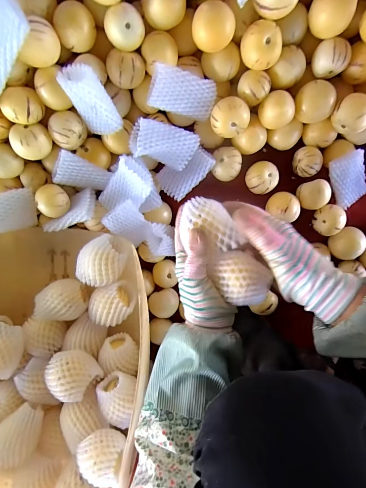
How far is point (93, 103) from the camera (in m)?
0.353
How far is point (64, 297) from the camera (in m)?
0.408
